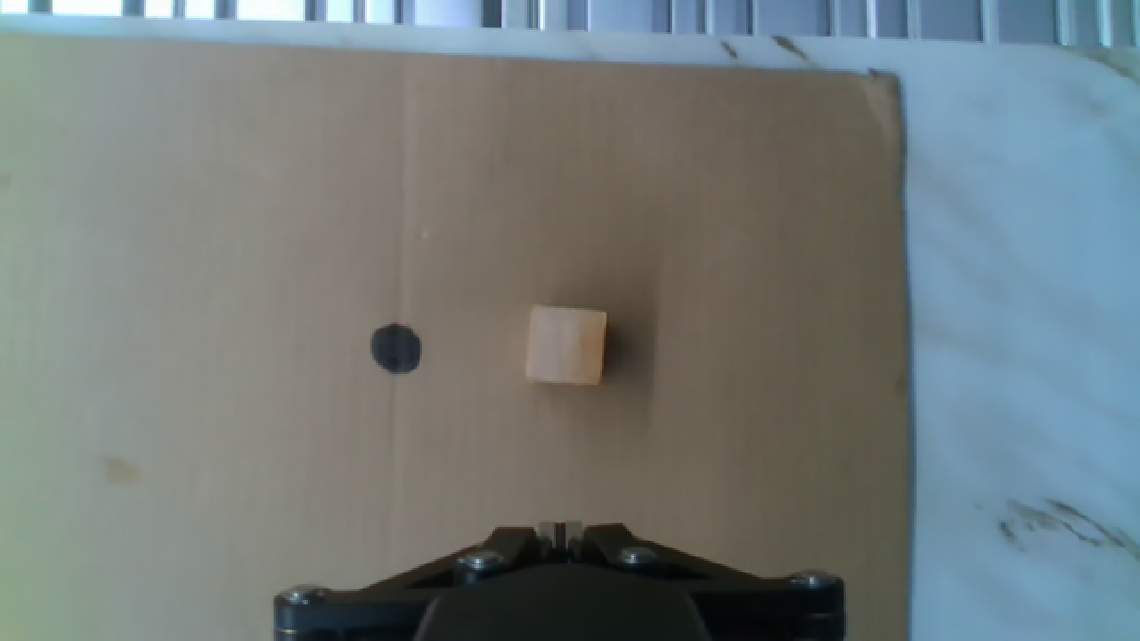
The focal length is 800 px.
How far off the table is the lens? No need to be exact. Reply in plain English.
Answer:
The lens's height over the table is 35 cm.
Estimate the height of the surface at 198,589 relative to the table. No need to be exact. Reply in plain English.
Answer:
Measured up from the table, the surface at 198,589 is at 0 cm.
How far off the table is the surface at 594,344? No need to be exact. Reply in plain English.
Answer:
The surface at 594,344 is 3 cm above the table.
